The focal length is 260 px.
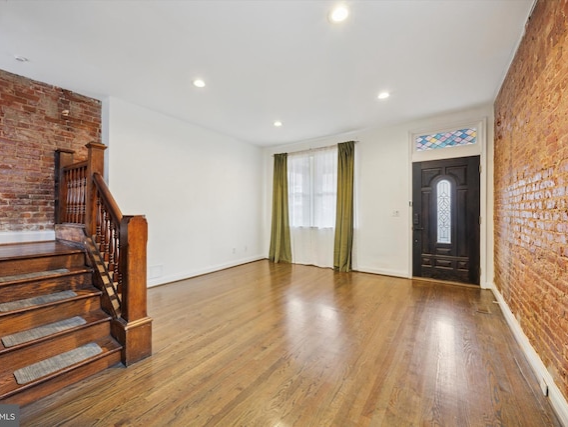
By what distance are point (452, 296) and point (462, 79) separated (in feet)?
9.28

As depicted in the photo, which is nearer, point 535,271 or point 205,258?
point 535,271

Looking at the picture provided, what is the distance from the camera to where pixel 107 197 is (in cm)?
225

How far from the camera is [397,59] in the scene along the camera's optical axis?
109 inches

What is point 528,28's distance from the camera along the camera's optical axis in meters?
2.31

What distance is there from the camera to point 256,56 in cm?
266

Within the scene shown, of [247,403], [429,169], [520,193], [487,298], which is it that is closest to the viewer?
[247,403]

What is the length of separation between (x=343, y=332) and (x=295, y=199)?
12.2 ft

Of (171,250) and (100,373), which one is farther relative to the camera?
(171,250)

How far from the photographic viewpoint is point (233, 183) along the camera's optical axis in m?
5.63

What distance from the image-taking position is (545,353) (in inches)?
75.3

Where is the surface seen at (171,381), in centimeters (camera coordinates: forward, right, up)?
(178, -80, -118)

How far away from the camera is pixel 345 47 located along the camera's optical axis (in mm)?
2544

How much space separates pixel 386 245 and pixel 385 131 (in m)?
2.11

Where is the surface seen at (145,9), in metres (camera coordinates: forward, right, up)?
(1.99, -1.10, 1.61)

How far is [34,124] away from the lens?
307 centimetres

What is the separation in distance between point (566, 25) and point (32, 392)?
3927 mm

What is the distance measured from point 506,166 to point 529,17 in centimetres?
157

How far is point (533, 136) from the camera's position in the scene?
2260mm

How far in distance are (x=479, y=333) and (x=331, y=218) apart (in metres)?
3.24

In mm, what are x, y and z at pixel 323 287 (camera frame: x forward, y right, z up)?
(4137, 617, -1170)

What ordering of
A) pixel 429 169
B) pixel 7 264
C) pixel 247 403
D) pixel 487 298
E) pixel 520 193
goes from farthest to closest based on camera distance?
1. pixel 429 169
2. pixel 487 298
3. pixel 520 193
4. pixel 7 264
5. pixel 247 403
